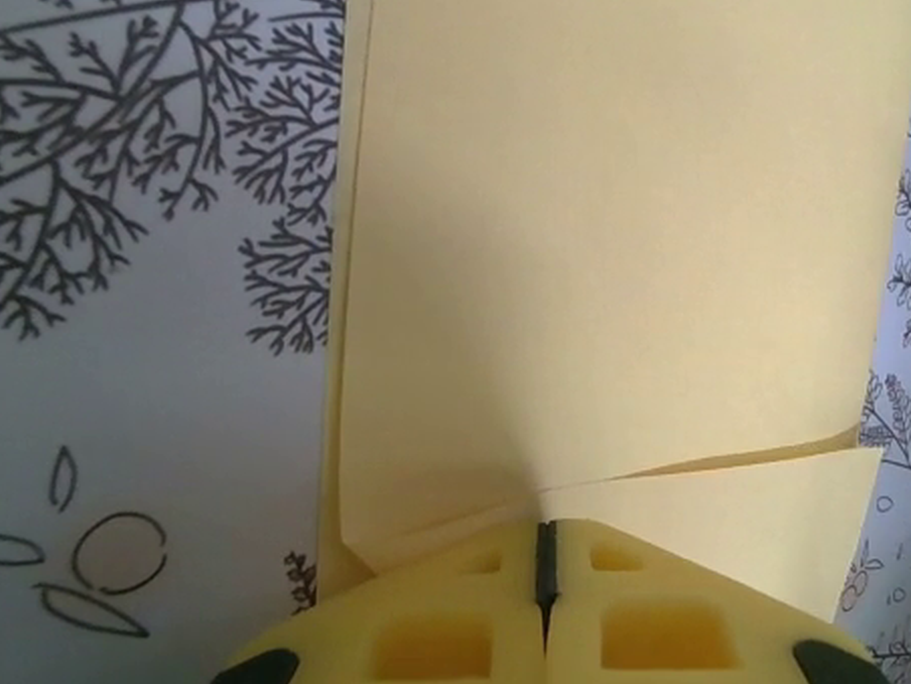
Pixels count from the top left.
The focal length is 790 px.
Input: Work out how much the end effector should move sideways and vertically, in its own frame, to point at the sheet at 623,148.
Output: right 0.4 inches / up 1.7 inches
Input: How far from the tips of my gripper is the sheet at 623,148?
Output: 2.0 inches
